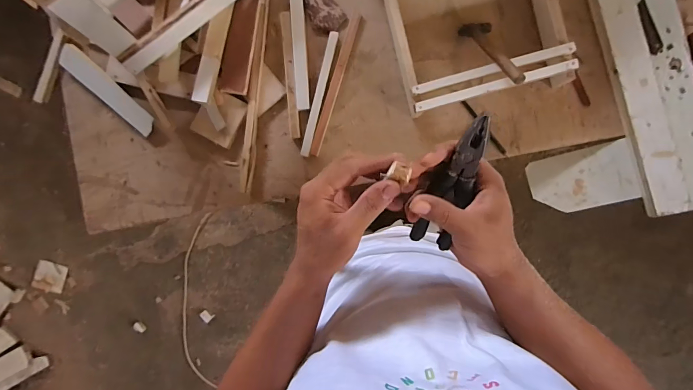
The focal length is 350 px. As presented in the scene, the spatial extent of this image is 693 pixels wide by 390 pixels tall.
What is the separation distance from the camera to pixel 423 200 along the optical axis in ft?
0.982

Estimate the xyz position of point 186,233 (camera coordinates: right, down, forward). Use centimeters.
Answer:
(-71.1, 17.2, 154.0)

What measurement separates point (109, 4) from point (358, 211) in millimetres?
668

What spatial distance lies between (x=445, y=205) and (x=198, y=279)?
1480mm

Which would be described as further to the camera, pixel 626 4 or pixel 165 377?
pixel 165 377

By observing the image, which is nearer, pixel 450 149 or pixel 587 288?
pixel 450 149

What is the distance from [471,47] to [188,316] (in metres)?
1.511

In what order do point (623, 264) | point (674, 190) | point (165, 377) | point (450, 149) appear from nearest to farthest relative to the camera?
1. point (450, 149)
2. point (674, 190)
3. point (623, 264)
4. point (165, 377)

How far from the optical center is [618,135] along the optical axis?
67.0 cm

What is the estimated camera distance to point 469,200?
12.98 inches

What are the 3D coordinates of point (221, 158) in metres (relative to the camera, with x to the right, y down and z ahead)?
(-0.253, -0.075, 0.701)

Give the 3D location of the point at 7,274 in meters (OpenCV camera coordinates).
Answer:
(-1.619, 0.379, 1.653)

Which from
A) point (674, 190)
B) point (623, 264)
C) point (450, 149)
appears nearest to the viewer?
point (450, 149)

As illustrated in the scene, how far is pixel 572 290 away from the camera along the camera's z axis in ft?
4.514

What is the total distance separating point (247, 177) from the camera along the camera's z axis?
0.698 metres

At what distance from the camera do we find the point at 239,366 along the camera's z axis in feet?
1.264

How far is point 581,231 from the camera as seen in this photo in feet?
4.374

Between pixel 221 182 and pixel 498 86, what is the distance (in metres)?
0.559

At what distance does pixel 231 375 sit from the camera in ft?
1.273

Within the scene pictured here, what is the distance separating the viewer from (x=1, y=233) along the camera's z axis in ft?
5.494

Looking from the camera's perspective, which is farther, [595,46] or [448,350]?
[595,46]

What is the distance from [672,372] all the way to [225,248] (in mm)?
1863

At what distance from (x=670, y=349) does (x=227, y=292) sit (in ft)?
5.960
